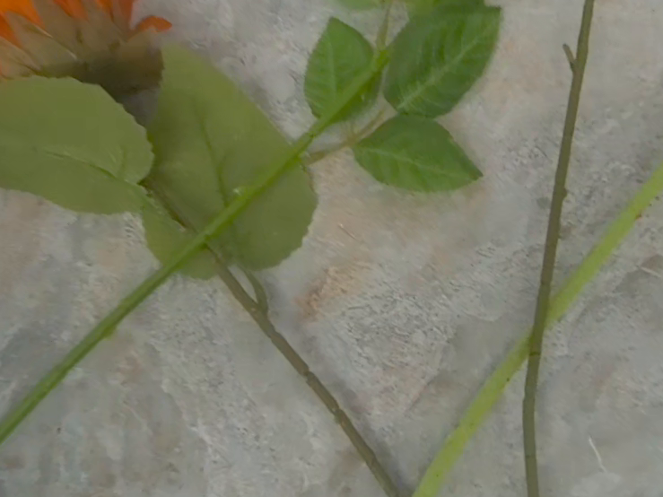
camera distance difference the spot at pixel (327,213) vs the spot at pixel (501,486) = 4.9 cm
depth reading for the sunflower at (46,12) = 25.3 cm
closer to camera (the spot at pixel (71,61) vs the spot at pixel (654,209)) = the spot at pixel (654,209)
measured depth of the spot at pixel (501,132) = 24.6 cm
